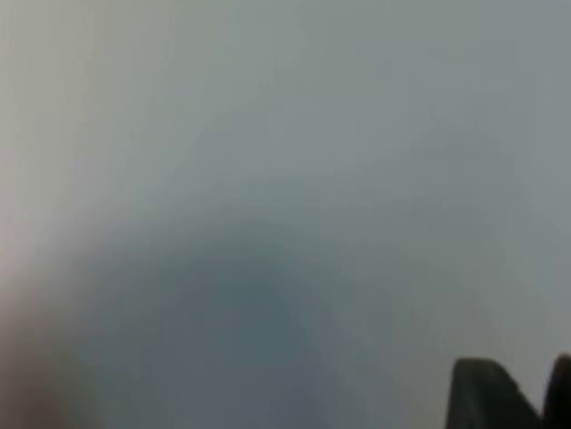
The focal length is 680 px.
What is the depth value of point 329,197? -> 384 mm.
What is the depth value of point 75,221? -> 418 mm.
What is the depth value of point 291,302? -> 369 mm.
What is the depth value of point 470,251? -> 356 mm.
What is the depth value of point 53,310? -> 401 mm.
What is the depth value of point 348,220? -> 377 mm.
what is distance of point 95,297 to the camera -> 397 mm.
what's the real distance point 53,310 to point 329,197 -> 176 mm.
